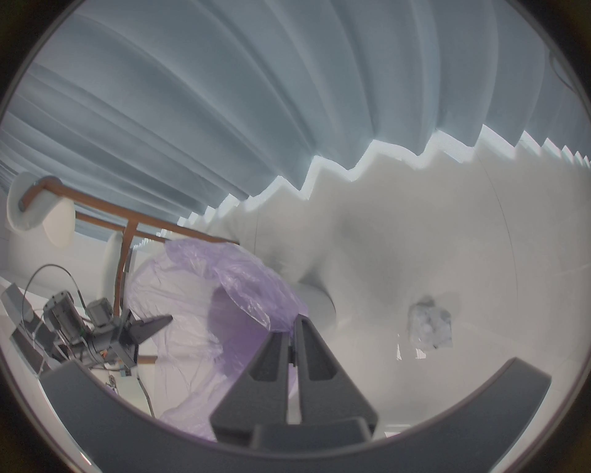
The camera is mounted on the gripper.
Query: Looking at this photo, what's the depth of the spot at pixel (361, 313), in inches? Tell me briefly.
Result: The range from the camera to the spot at pixel (361, 313) is 13.9 inches.
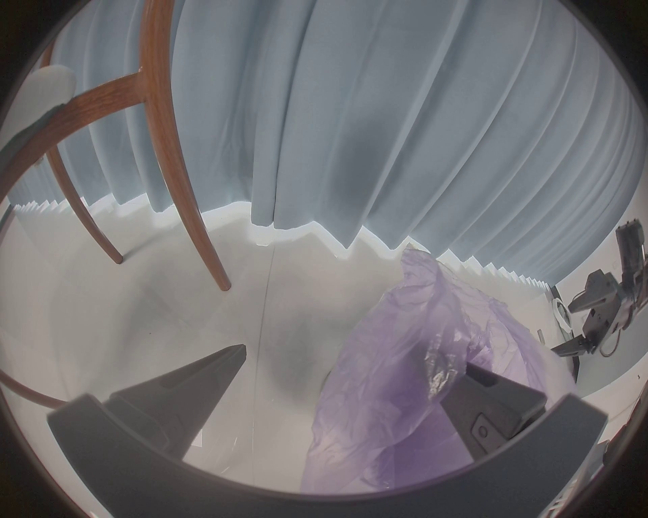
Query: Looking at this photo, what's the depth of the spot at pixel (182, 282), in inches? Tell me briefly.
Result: The range from the camera to the spot at pixel (182, 282) is 13.7 inches.
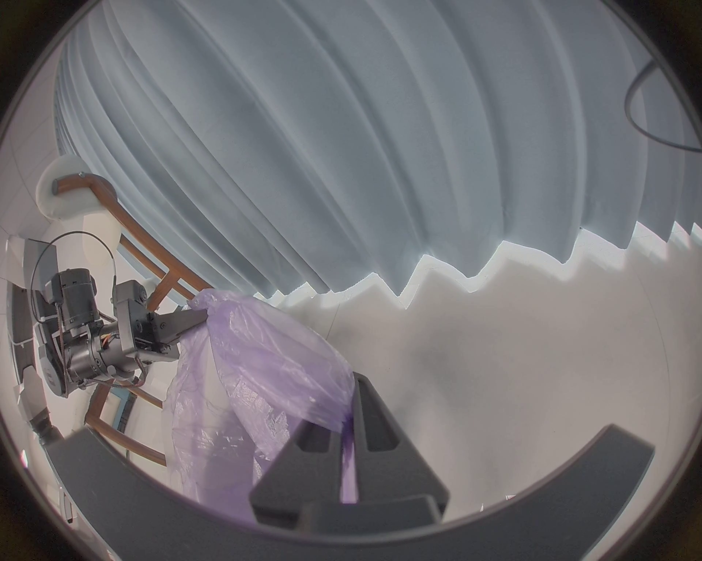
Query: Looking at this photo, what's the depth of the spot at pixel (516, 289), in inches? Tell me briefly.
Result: The range from the camera to the spot at pixel (516, 289) is 12.6 inches.
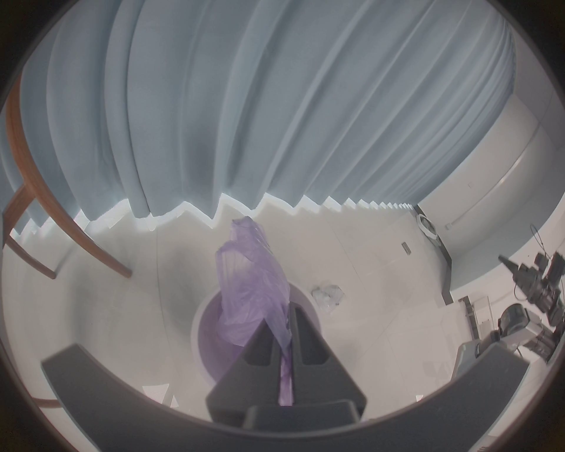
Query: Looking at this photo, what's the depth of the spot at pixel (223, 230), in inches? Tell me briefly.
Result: The range from the camera to the spot at pixel (223, 230) is 22.0 inches.
